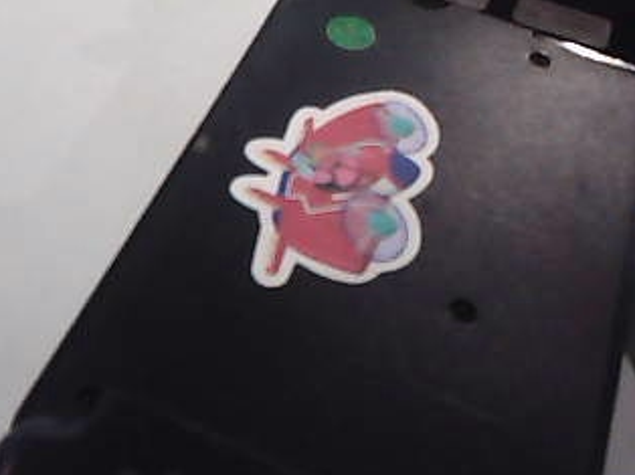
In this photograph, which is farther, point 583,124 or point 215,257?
point 583,124

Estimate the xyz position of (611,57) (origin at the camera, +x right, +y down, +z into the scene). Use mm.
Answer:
(63, -39, 202)

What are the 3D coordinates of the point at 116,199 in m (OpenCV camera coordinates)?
(-0.040, -0.008, 0.182)

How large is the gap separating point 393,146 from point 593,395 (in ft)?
0.176

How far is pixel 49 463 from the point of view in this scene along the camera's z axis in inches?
4.42

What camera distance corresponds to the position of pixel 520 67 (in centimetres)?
19.1

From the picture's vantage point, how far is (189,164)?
0.158 meters

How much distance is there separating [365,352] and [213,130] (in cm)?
4.9

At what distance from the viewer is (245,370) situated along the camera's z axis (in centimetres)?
13.8

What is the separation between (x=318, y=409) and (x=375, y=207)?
40mm

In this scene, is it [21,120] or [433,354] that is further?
[21,120]

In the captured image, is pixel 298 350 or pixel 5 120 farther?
pixel 5 120

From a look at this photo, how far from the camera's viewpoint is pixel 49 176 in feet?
0.592

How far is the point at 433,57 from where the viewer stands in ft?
0.614

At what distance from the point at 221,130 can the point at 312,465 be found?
62 mm

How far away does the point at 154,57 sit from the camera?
0.670ft

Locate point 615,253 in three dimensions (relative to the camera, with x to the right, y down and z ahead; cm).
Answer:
(5.3, 0.2, 17.0)

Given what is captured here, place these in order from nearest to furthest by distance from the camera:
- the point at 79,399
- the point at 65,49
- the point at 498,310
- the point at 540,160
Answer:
the point at 79,399 < the point at 498,310 < the point at 540,160 < the point at 65,49

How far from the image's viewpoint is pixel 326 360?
0.143m

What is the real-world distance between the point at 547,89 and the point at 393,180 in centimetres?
4.4

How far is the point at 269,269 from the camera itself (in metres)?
0.150

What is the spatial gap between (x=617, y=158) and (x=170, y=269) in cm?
9.2

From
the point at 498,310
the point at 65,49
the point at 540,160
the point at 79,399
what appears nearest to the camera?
the point at 79,399
